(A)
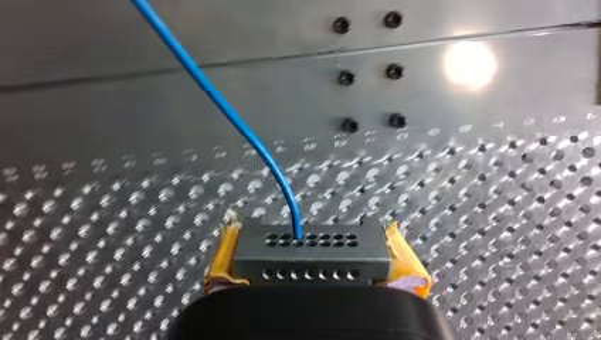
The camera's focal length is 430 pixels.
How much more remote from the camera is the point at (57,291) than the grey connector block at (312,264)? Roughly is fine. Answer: ~20 cm
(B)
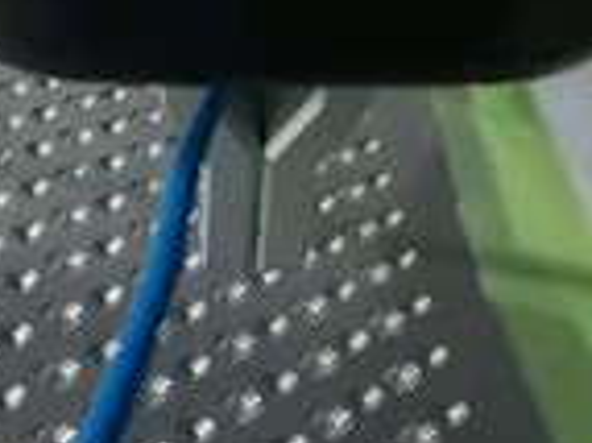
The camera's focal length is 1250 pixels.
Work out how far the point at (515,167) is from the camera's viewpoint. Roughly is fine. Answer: ~41 cm
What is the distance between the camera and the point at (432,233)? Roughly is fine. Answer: ~36 cm
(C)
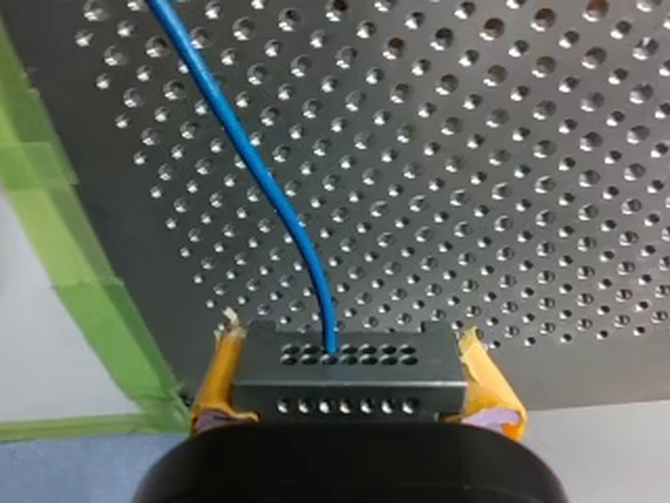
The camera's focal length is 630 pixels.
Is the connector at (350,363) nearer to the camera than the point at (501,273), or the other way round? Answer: the connector at (350,363)
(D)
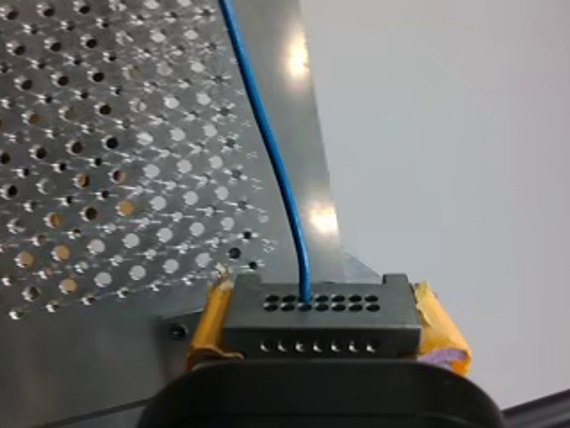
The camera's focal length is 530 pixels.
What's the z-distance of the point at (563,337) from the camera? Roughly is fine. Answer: ~44 cm
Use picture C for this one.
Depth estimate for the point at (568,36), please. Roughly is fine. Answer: ~26 cm
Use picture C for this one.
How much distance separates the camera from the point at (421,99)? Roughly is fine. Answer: ~28 cm
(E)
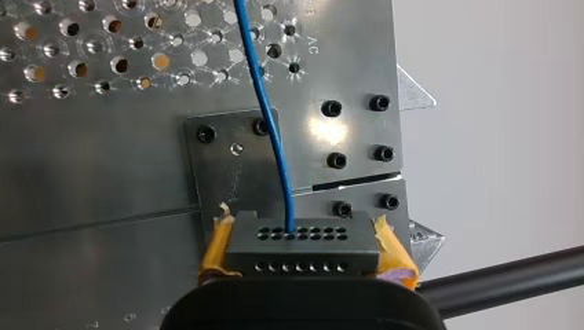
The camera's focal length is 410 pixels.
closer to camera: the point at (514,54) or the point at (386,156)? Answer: the point at (386,156)
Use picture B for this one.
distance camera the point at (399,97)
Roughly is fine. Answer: ~43 cm
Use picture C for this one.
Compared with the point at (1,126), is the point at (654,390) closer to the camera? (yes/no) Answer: no
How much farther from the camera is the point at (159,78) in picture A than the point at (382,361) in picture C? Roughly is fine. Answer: 15 cm
